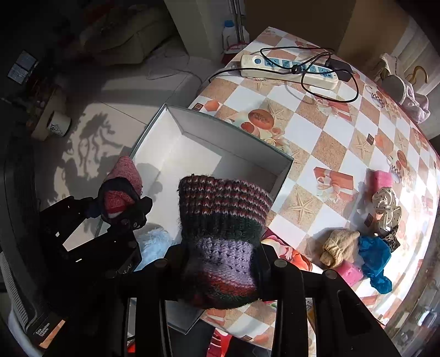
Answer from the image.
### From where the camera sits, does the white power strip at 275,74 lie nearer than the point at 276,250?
No.

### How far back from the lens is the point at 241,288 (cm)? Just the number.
7.1

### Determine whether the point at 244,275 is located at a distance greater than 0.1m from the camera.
No.

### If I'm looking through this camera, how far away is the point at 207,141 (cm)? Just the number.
30.5

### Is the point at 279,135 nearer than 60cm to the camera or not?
Yes.

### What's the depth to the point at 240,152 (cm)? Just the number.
26.7

